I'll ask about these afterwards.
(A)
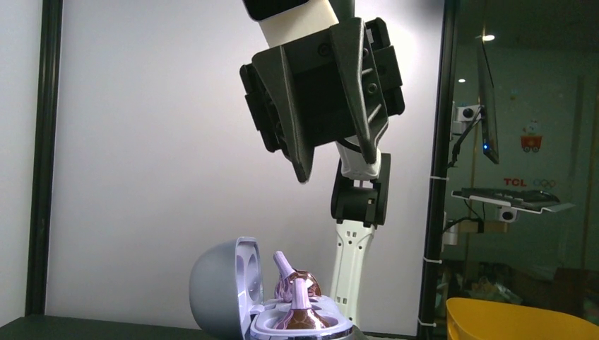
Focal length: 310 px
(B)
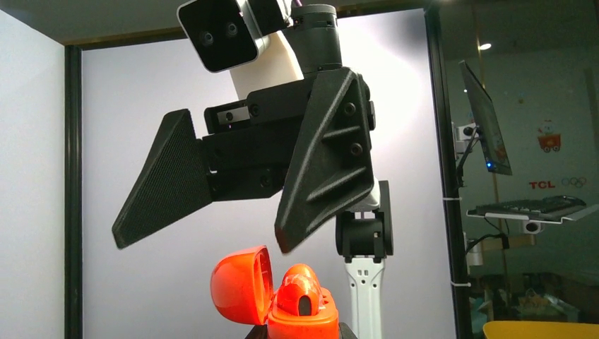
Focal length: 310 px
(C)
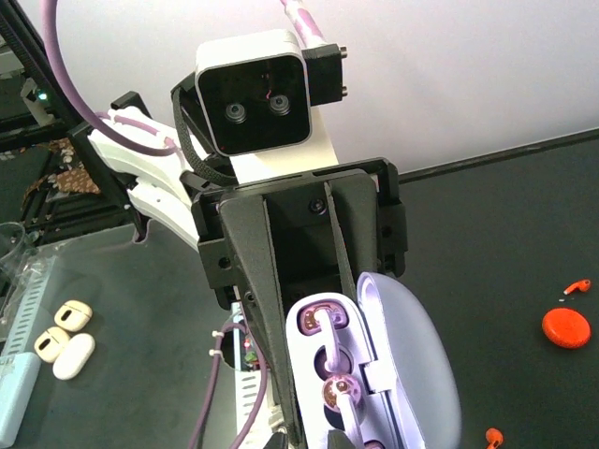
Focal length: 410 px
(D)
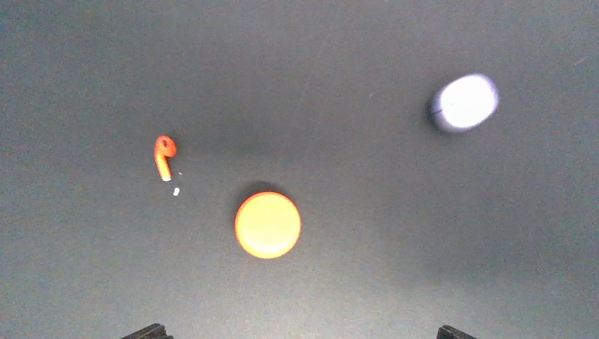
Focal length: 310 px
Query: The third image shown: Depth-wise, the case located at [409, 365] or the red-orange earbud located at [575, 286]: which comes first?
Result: the case
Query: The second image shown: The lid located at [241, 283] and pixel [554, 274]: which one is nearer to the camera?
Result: the lid located at [241, 283]
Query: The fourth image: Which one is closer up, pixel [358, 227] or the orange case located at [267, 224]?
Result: the orange case located at [267, 224]
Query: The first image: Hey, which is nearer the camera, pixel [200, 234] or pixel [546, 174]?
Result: pixel [200, 234]
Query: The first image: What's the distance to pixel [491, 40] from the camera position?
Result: 246.0 centimeters
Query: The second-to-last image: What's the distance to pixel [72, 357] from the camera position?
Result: 57.6 centimeters
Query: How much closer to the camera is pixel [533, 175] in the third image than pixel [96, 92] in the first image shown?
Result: 11.9 centimeters
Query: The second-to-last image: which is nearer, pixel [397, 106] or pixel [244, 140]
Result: pixel [244, 140]
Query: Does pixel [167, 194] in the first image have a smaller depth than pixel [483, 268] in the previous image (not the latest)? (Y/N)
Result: N
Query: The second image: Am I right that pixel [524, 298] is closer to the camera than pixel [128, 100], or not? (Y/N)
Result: N
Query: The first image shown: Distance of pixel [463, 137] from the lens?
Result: 72.8 centimeters
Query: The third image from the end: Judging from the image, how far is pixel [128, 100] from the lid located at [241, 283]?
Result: 97.4 centimeters
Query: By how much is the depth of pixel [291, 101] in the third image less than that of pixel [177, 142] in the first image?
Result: 63.1 centimeters
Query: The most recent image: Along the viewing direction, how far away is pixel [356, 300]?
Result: 25.1 centimeters
